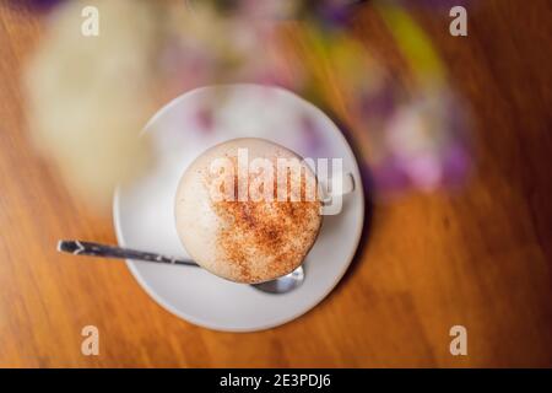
distance camera the spoon handle at pixel (117, 252)
[A] 21.2 inches
[B] 6.6 inches
[C] 3.7 inches
[D] 11.9 inches
Answer: A
The ceramic plate rim at pixel (282, 319) — how wide is it in reality?
[A] 3.5 inches
[B] 6.0 inches
Answer: B
What's the actual width across the cup handle at pixel (336, 193)?
[A] 1.2 inches
[B] 2.7 inches
[C] 0.6 inches
[D] 5.8 inches
Answer: C
depth from camera for the cup of coffee at pixel (254, 208)
[A] 40.2 inches
[B] 10.1 inches
[C] 20.1 inches
[D] 80.3 inches
Answer: C
the white saucer at pixel (160, 193) broader than 10 inches
[A] Yes
[B] No
Answer: B
How much is the width of the cup of coffee at pixel (254, 208)?
[A] 6.4 inches
[B] 12.6 inches
[C] 3.3 inches
Answer: C
